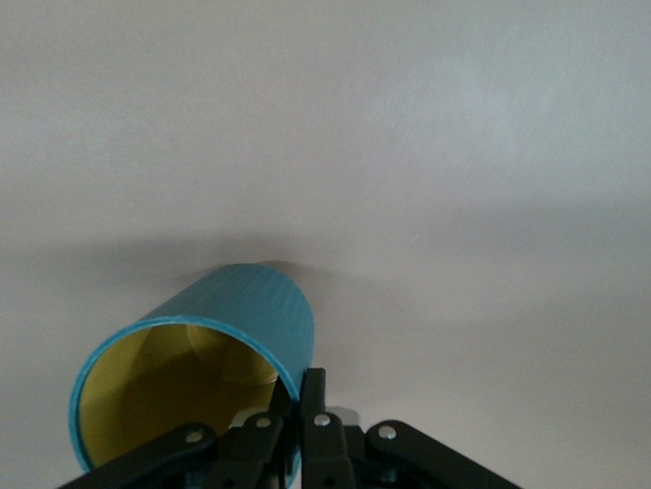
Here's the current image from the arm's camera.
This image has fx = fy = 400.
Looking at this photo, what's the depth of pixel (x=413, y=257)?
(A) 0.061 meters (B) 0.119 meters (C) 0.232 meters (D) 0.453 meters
(C) 0.232 meters
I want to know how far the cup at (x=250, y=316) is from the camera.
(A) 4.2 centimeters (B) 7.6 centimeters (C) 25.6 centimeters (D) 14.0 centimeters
(D) 14.0 centimeters
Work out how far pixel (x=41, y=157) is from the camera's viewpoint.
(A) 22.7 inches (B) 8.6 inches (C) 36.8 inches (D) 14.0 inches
(B) 8.6 inches
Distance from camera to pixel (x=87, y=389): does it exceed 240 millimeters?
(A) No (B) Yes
(A) No
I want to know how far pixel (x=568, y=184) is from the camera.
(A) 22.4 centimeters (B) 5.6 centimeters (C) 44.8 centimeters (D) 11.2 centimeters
(A) 22.4 centimeters
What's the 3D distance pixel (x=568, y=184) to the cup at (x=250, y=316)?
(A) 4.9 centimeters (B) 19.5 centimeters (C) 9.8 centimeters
(B) 19.5 centimeters
